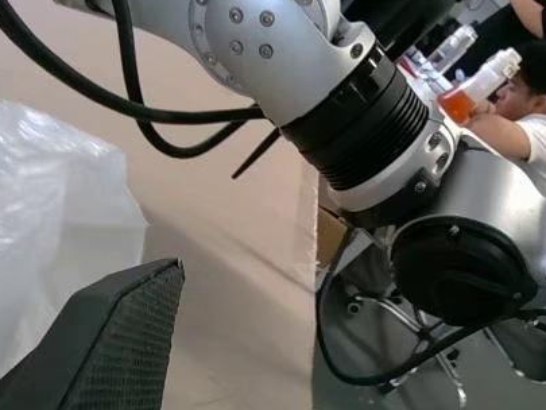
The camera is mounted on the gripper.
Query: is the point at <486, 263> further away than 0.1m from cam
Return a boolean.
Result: true
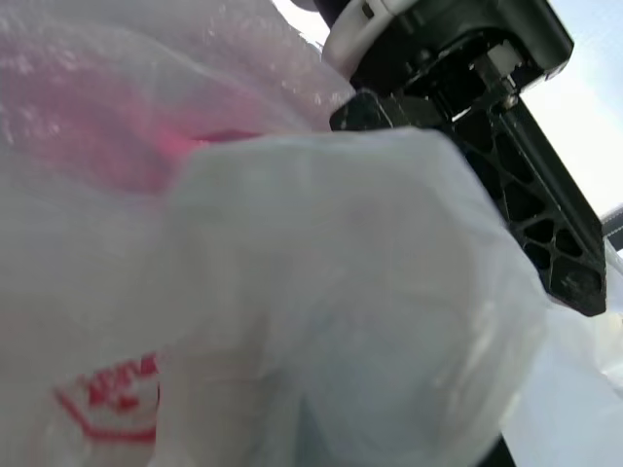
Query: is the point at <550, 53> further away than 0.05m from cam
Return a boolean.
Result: true
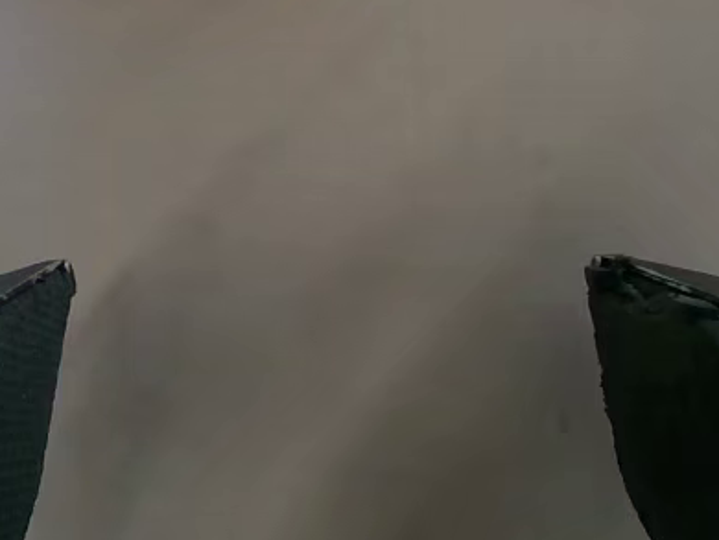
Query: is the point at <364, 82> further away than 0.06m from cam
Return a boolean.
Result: true
